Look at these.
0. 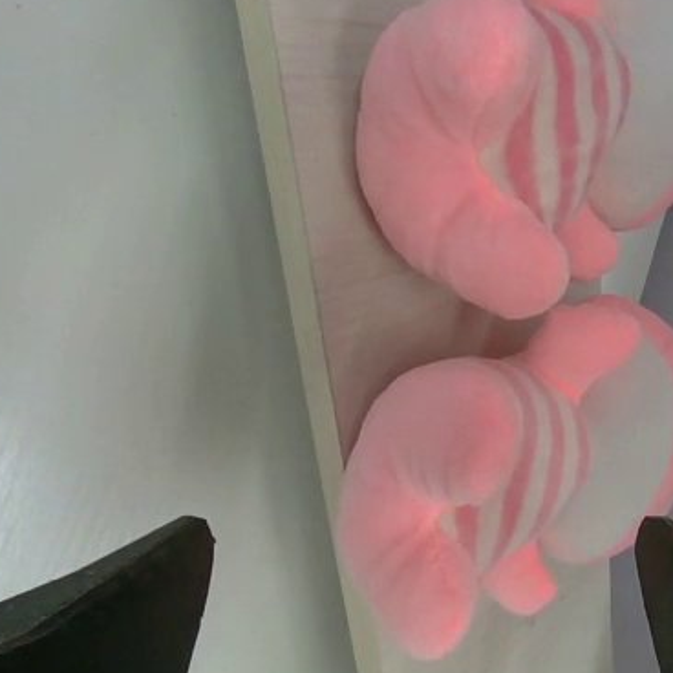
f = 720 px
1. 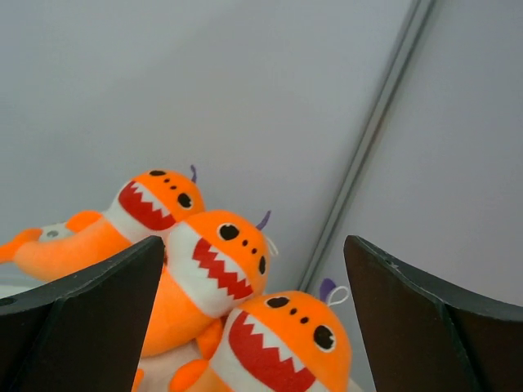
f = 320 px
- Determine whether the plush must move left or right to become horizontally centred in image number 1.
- Right
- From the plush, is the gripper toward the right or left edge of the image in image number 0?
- Left
